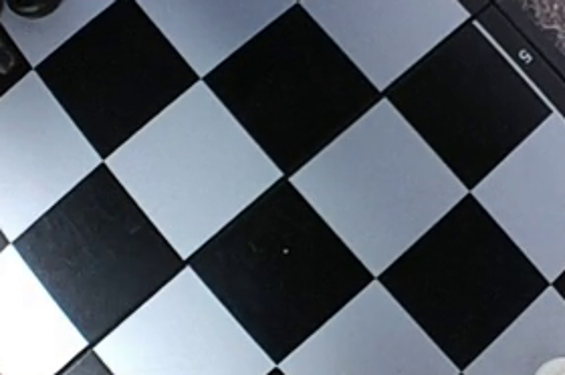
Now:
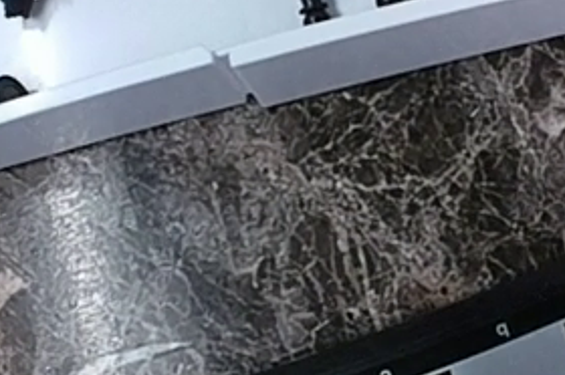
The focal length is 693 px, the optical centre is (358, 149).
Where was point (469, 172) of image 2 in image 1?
out of view
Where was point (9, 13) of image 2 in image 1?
out of view
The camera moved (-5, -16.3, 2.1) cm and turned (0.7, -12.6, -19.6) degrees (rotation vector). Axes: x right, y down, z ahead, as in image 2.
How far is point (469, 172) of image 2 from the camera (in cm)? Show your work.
Same point in image 1: out of view, so can't triangulate
Depth ≈ 19.4 cm
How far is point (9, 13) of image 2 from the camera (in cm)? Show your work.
Same point in image 1: out of view, so can't triangulate
Depth ≈ 19.9 cm
